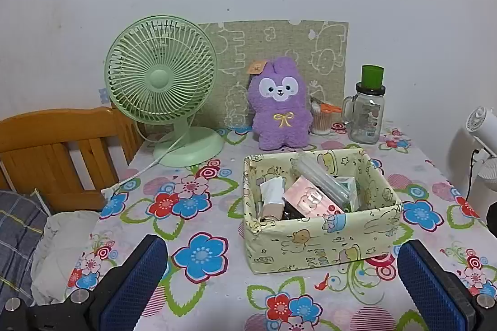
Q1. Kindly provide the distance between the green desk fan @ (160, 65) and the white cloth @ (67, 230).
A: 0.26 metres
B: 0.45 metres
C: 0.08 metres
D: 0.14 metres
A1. B

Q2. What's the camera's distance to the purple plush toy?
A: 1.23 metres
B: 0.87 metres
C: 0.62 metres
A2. C

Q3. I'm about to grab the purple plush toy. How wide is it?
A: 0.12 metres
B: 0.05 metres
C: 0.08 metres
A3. A

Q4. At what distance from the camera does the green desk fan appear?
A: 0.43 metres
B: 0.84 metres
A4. A

